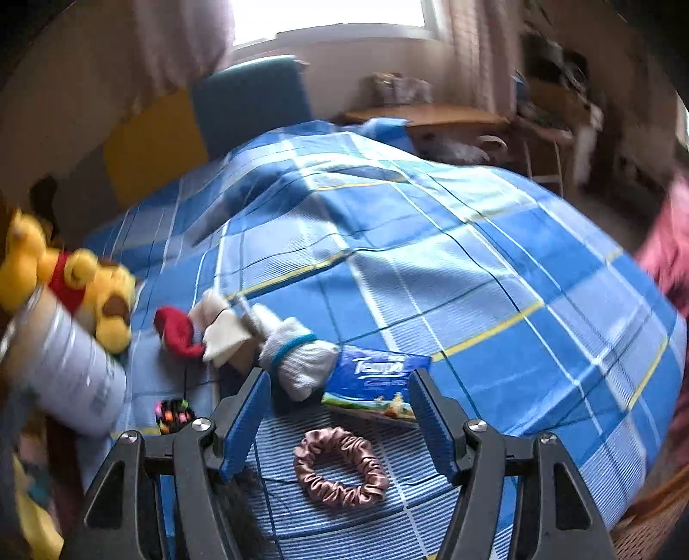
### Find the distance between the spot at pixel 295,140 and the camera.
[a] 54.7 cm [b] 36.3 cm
[a]

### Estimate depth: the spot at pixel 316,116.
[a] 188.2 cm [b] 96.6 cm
[b]

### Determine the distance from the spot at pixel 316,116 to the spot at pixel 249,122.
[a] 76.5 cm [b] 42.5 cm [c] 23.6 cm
[b]

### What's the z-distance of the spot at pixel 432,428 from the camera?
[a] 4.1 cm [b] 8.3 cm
[b]

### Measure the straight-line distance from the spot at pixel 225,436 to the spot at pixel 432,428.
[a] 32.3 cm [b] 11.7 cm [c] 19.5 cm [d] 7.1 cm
[d]

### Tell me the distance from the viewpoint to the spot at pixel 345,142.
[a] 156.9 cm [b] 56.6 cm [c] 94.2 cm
[b]

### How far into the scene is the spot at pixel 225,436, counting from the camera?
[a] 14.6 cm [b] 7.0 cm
[b]

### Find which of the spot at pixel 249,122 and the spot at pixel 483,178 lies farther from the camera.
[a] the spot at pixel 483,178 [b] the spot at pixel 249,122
[b]

